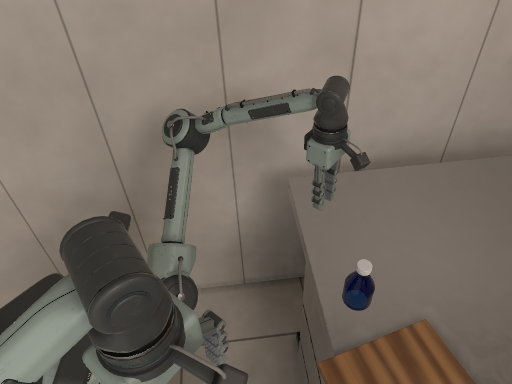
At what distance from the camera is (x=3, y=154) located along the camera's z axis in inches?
52.42

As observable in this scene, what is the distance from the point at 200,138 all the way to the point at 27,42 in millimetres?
658

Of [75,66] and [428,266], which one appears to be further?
[75,66]

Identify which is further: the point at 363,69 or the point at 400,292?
the point at 363,69

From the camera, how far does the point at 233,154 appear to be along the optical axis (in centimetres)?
143.9

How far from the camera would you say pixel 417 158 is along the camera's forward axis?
1552 millimetres

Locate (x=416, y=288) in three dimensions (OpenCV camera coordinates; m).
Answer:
(0.378, 0.227, 0.917)

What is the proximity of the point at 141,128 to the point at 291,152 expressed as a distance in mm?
545

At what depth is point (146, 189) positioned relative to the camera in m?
1.506

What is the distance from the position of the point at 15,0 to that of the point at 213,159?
74.1 centimetres

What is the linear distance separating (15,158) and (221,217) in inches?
30.92

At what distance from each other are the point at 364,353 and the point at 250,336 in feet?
3.565

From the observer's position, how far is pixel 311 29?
3.799ft

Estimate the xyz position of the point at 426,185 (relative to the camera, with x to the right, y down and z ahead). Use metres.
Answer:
(0.515, -0.020, 1.175)

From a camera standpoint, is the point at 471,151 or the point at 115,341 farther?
the point at 471,151

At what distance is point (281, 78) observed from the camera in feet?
4.115

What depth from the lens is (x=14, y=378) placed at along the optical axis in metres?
0.233

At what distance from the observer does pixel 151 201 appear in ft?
5.090

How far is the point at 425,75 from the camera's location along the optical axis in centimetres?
130.4

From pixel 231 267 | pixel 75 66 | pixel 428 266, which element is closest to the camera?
pixel 428 266

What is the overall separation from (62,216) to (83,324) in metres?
1.471

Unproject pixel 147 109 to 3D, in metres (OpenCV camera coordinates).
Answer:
(-0.356, -0.271, 1.276)

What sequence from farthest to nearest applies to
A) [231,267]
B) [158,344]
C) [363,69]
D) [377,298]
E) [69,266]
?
[231,267]
[363,69]
[377,298]
[158,344]
[69,266]
